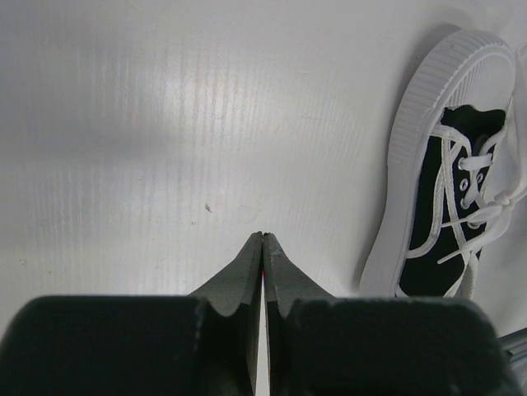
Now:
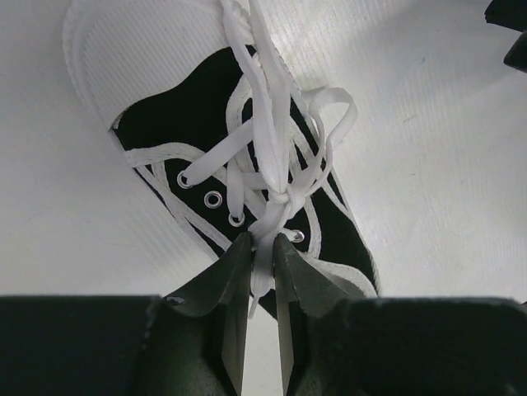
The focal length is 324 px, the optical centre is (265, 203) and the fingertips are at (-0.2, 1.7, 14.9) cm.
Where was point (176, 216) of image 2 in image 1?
[443, 182]
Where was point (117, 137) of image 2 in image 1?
[443, 114]
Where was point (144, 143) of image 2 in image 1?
[461, 130]
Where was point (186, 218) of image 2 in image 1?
[445, 187]
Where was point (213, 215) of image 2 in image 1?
[457, 194]
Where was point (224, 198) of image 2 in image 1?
[467, 188]
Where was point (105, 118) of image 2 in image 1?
[452, 100]
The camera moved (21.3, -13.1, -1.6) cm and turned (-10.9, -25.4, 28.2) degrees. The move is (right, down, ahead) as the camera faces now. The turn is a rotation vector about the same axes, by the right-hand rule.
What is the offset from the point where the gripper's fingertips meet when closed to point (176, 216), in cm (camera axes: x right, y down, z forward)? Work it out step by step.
Match in image 1: (443, 182)
Lens distortion: small
Without the rotation = (443, 182) rotated by (10.9, 25.4, -28.2) degrees = (656, -85)
Shift in x = 656 − 176 = 480 px
Pixels from centre = 656 − 265 = 391 px
Depth = (focal length × move right − pixels from centre × move ahead) / shift = (324 × 21.3 − 391 × (-1.6)) / 480 = (6901.2 − (-625.6)) / 480 = 7526.8 / 480 = 15.7 cm
Right of the camera = (x − centre x) × depth / focal length = (176 − 265) × 15.7 / 324 = -4.3 cm
Down from the camera = (y − centre y) × depth / focal length = (216 − 203) × 15.7 / 324 = 0.6 cm
From the fingertips = (right, down, depth) − fingertips = (-4.3, 0.6, 15.7) − (-0.2, 1.7, 14.9) = (-4.1, -1.1, 0.8) cm
Between the fingers? maybe
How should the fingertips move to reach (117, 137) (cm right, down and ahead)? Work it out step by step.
Match in image 1: (443, 114)
Lens distortion: small
Without the rotation = (443, 114) rotated by (10.9, 25.4, -28.2) degrees = (611, -187)
Shift in x = 611 − 117 = 494 px
Pixels from centre = 611 − 265 = 346 px
Depth = (focal length × move right − pixels from centre × move ahead) / shift = (324 × 21.3 − 346 × (-1.6)) / 494 = (6901.2 − (-553.6)) / 494 = 7454.8 / 494 = 15.1 cm
Right of the camera = (x − centre x) × depth / focal length = (117 − 265) × 15.1 / 324 = -6.9 cm
Down from the camera = (y − centre y) × depth / focal length = (137 − 203) × 15.1 / 324 = -3.1 cm
From the fingertips = (right, down, depth) − fingertips = (-6.9, -3.1, 15.1) − (-0.2, 1.7, 14.9) = (-6.7, -4.8, 0.2) cm
Between the fingers? no
